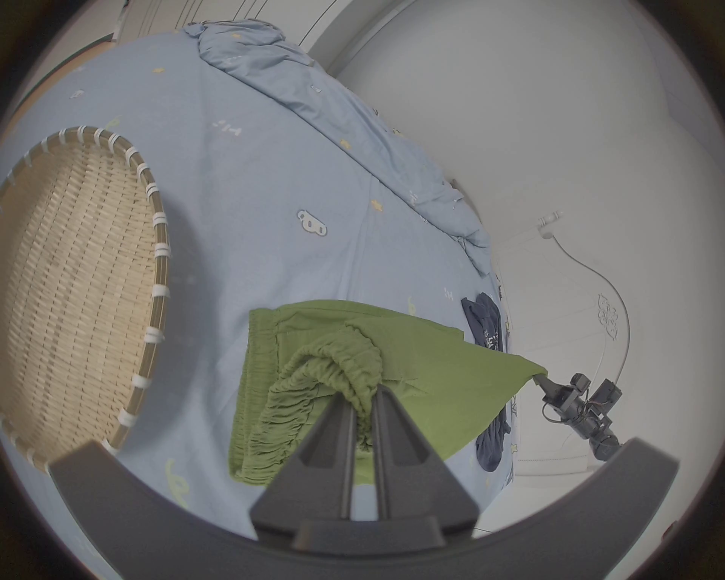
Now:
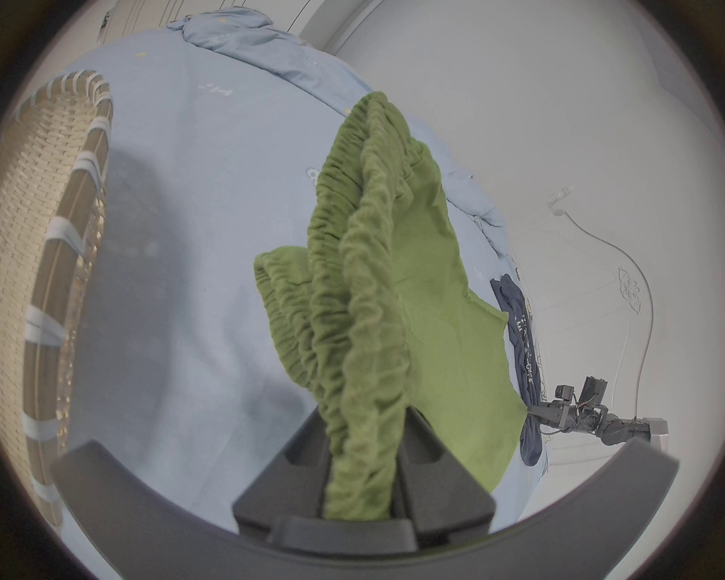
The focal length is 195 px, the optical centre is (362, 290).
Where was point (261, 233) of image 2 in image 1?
[262, 269]
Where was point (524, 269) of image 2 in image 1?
[507, 287]
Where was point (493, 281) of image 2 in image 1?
[464, 300]
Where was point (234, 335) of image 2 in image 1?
[244, 336]
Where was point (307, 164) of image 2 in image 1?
[299, 207]
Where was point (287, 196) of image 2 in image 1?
[282, 238]
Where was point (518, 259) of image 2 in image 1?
[502, 277]
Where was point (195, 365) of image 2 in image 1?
[219, 352]
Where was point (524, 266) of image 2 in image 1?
[507, 285]
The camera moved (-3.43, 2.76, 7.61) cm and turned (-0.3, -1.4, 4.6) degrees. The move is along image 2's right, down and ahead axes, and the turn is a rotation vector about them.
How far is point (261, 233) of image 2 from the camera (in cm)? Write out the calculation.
Same point in image 1: (262, 269)
Lens distortion: too large to triangulate
Depth ≈ 13.7 cm
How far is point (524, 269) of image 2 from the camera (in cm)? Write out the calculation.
Same point in image 1: (507, 287)
Lens distortion: too large to triangulate
Depth ≈ 94.3 cm
